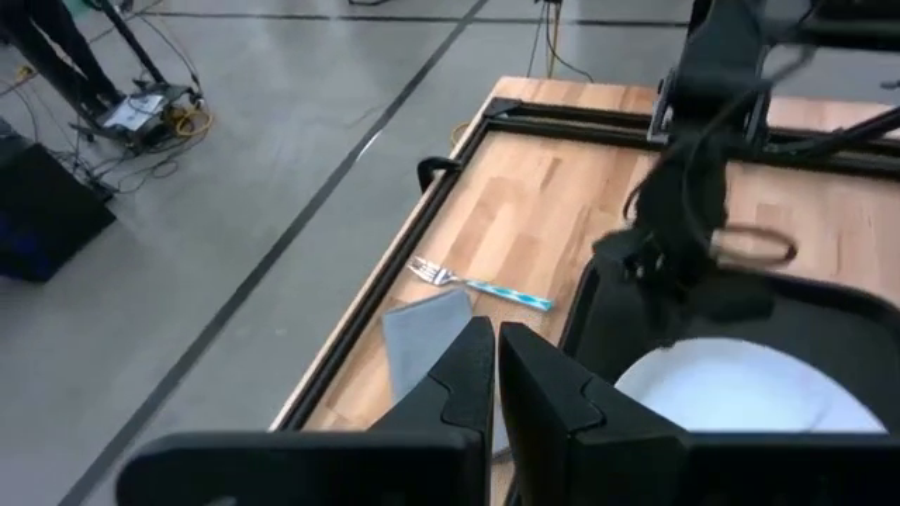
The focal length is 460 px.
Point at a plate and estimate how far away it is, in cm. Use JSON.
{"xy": [720, 384], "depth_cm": 49.5}
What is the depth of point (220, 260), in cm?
220.8
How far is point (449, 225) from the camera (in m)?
0.73
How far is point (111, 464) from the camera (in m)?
1.61
